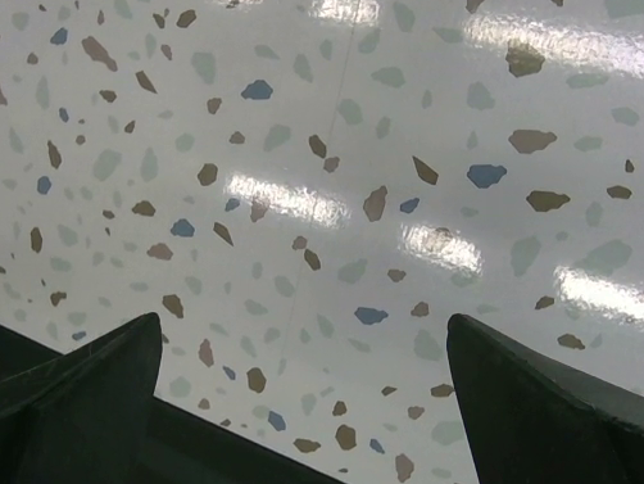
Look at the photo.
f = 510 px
Query: How far is pixel (340, 365) from where the picture was taken? (Unit: centimeters) Answer in JSON.
Result: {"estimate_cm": 31.5}
Query: What's the depth to pixel (382, 375)? (Unit: centimeters) Answer in JSON.
Result: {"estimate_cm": 30.7}
Query: Work out how far pixel (75, 173) is from the camera's viewpoint. (Unit: centimeters) Answer in JSON.
Result: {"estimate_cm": 35.2}
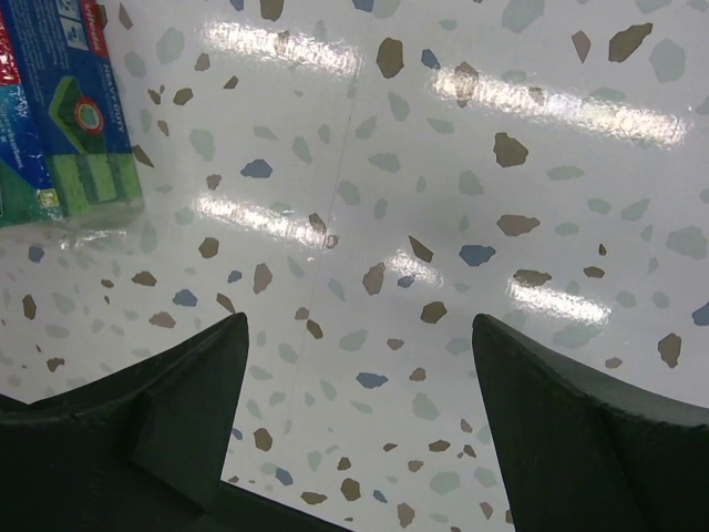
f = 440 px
Query: How far is pixel (378, 152) from where the picture was taken? (Unit: centimeters) Answer in JSON.
Result: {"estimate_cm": 23.7}
Query: What's the depth to pixel (640, 347)? (Unit: centimeters) Answer in JSON.
Result: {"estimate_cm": 23.4}
Query: Work out how far pixel (71, 270) is from the camera's viewpoint. (Unit: centimeters) Answer in JSON.
Result: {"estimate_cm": 30.6}
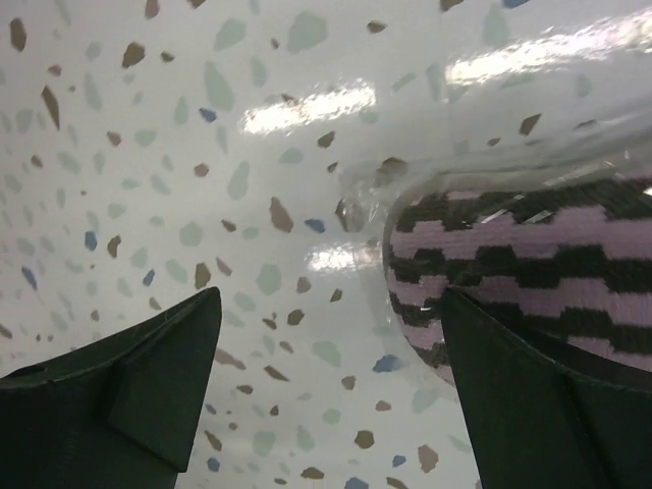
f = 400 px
Query: How far is pixel (555, 91) from where the picture was taken? (Unit: centimeters) Answer in JSON.
Result: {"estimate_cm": 15.9}
Query: What's the depth to pixel (14, 227)? (Unit: centimeters) Answer in JSON.
Result: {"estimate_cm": 30.8}
Query: Work out how far pixel (88, 189) is from the camera's viewpoint. (Unit: centimeters) Answer in JSON.
Result: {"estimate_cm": 26.8}
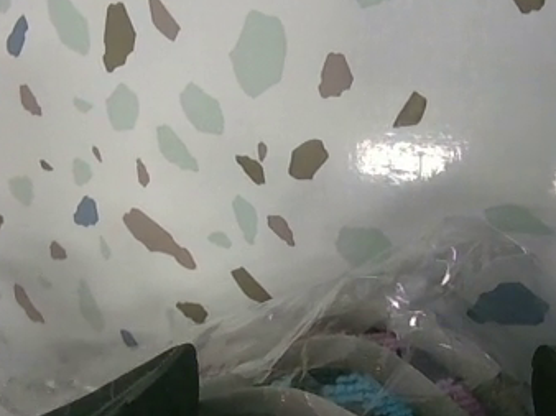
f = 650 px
Query: How far is pixel (45, 300) from where the picture was taken? (Unit: centimeters) Answer in JSON.
Result: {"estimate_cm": 26.9}
Query: What's the depth to pixel (280, 5)? (Unit: centimeters) Answer in JSON.
Result: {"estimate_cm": 15.6}
Query: Work out how far pixel (33, 181) is from the camera's viewpoint. (Unit: centimeters) Answer in JSON.
Result: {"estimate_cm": 24.3}
